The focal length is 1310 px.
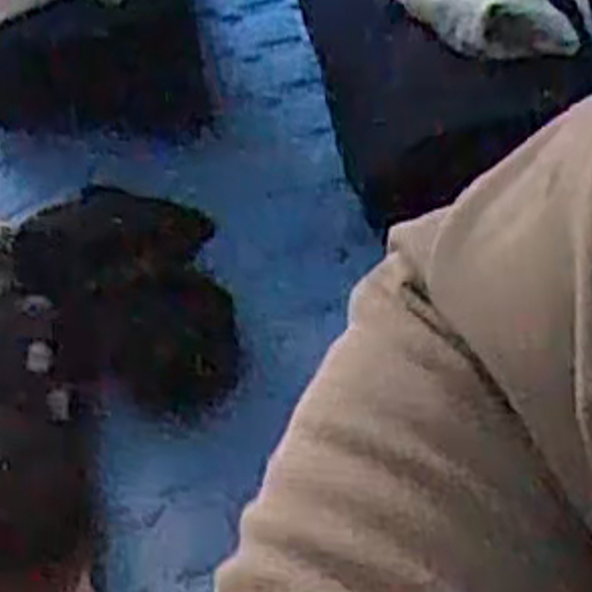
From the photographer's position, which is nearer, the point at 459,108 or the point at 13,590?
the point at 13,590

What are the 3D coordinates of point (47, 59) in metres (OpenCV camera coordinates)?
(-0.153, -0.145, 0.799)

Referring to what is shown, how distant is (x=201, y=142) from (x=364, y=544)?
0.535 metres

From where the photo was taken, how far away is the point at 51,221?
71.6 centimetres

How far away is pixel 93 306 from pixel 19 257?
0.207 feet

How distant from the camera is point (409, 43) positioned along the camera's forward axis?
2.561 feet

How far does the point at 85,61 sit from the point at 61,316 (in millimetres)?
197

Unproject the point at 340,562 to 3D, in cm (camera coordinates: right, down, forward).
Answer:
(1.0, 6.2, 30.5)

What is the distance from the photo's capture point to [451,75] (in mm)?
760

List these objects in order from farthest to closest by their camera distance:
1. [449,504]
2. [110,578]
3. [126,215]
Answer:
1. [126,215]
2. [110,578]
3. [449,504]

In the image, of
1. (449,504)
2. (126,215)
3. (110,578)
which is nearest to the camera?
(449,504)

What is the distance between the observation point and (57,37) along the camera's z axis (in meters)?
0.796

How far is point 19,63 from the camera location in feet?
2.629

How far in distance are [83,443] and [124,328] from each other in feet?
0.208

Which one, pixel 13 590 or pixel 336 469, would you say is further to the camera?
pixel 13 590

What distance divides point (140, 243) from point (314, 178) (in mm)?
136

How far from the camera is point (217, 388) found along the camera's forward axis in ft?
2.195

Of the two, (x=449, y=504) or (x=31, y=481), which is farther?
(x=31, y=481)

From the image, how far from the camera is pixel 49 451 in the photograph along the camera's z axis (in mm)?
654

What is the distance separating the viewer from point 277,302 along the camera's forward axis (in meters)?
0.722

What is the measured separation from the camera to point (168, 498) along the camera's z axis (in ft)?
2.110

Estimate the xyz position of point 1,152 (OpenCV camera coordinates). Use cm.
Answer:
(-19.2, -9.3, 84.3)

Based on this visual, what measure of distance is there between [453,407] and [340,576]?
55mm
